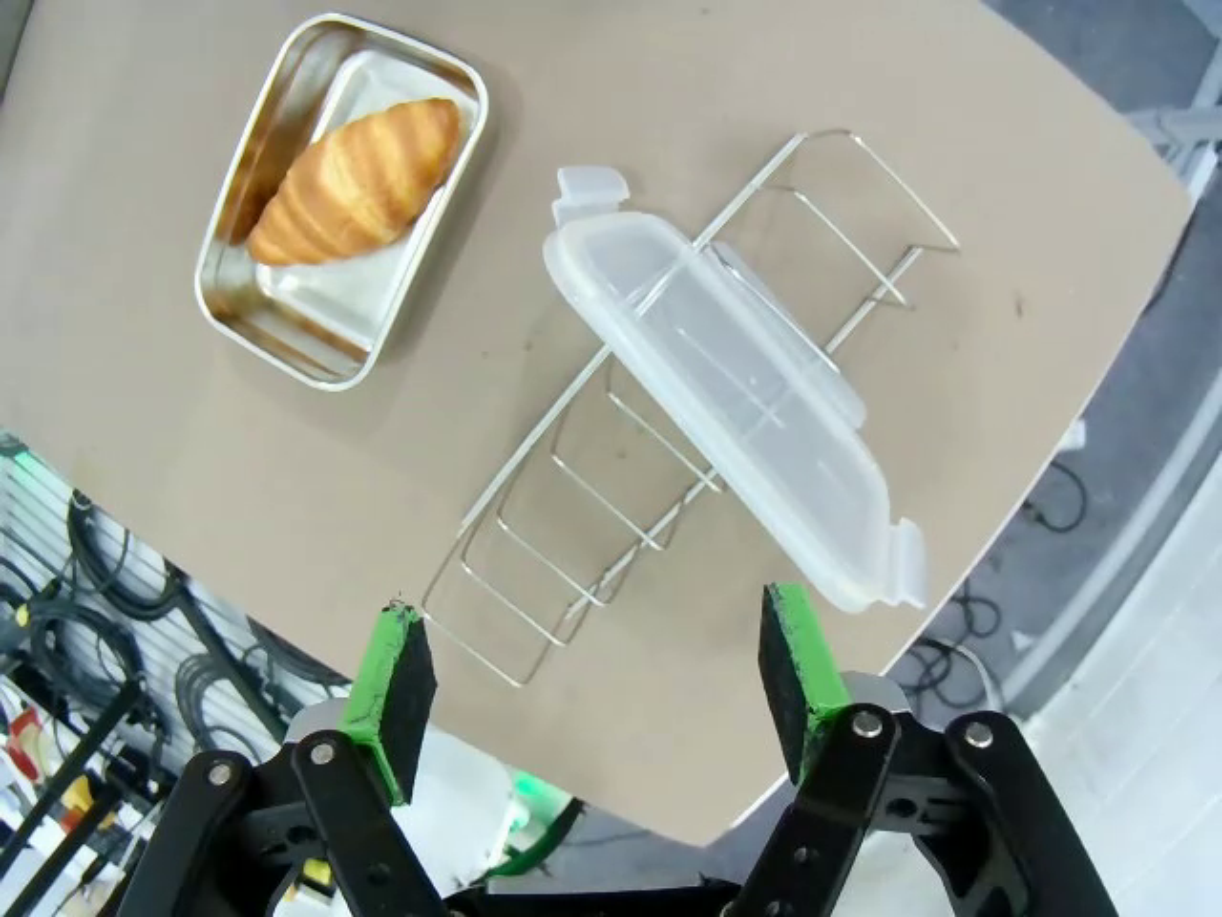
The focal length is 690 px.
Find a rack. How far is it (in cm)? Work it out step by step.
Position in the image: (592, 593)
Edges: (501, 468), (620, 587)
Size in the image = √((620 − 501)² + (587 − 468)²) = 168 px
Real size ≈ 10.4 cm
Distance from the camera = focal length × real size ÷ size in the image = 690 × 10.4 ÷ 168 = 42.7 cm
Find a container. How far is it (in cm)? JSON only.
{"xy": [316, 319], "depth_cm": 40.9}
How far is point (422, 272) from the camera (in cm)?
39.0
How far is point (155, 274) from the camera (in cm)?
41.8
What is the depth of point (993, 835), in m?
0.076
